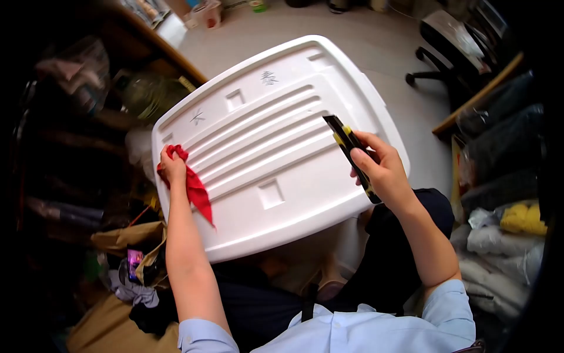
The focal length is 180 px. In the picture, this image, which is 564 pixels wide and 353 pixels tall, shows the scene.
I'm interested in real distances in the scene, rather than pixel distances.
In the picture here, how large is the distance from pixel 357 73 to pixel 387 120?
0.144m

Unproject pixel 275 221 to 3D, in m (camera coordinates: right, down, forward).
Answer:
(-0.006, 0.095, 0.406)

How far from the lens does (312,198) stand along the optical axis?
0.393 meters

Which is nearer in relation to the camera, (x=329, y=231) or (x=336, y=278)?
(x=336, y=278)

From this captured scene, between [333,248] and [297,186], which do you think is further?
[333,248]

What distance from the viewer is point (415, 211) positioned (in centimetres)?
19.3

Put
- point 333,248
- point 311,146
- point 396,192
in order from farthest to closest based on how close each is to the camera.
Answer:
point 333,248 → point 311,146 → point 396,192

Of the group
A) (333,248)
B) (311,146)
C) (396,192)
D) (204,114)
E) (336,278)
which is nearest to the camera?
(396,192)

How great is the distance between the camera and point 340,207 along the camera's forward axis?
35.6 cm

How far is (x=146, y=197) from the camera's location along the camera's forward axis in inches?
33.29

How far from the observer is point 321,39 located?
39.1 cm

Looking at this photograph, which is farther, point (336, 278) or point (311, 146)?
point (336, 278)

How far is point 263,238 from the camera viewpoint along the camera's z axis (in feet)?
1.234

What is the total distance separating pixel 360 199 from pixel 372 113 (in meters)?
0.206

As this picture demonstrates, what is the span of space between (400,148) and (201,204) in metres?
0.503

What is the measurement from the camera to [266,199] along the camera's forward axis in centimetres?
41.6

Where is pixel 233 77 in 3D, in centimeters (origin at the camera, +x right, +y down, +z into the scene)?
(-13.4, -30.2, 46.0)

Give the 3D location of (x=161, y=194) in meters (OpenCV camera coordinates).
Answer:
(-0.357, 0.044, 0.467)

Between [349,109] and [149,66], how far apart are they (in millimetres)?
821

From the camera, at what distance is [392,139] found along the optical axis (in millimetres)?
338

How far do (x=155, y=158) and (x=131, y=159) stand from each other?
39.4cm

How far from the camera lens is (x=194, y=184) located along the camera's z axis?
17.67 inches

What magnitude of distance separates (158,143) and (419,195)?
0.737 meters
